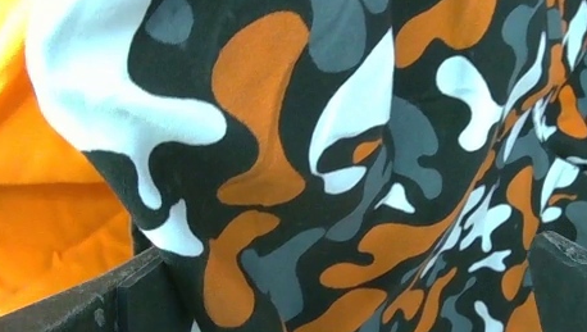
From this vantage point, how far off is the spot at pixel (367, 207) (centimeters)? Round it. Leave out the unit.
21
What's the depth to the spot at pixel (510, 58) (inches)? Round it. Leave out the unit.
8
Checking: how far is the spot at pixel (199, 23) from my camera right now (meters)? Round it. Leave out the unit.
0.12
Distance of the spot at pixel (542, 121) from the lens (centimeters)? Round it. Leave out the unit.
37
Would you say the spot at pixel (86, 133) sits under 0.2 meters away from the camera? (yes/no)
Yes.
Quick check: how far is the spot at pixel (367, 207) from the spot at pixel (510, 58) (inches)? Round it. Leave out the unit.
3
